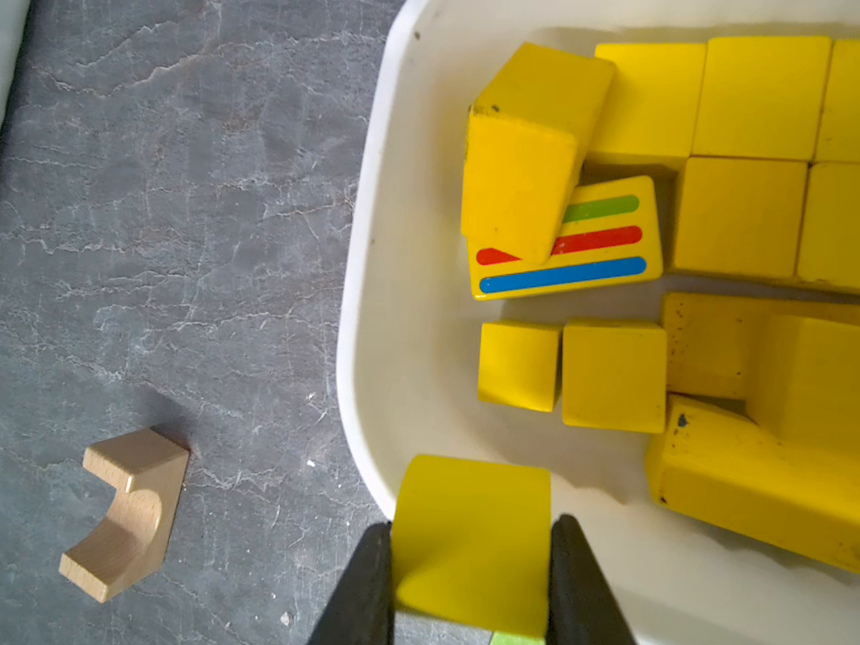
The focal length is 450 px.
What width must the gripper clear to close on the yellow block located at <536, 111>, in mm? Looks like 30 mm.
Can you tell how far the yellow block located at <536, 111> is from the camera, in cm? It's roughly 11.6 cm from the lens.
